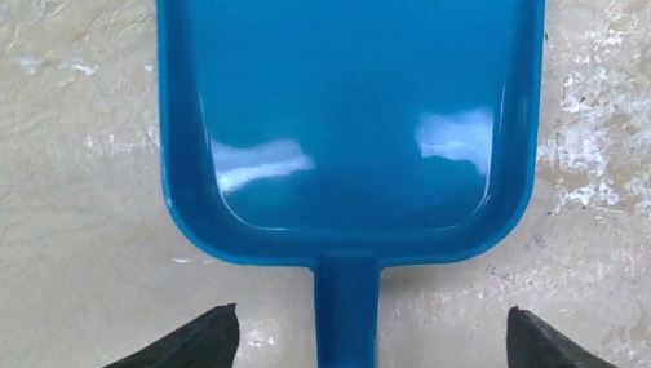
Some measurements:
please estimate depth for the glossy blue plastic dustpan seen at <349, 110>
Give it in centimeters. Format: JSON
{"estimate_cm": 19.8}

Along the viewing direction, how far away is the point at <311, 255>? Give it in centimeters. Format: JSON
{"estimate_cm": 18.4}

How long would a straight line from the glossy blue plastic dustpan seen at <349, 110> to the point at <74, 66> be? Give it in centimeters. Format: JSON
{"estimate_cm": 9.6}

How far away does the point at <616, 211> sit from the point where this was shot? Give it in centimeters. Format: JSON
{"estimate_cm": 19.6}

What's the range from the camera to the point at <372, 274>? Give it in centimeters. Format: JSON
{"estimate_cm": 17.9}

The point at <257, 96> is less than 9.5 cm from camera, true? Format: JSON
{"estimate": false}

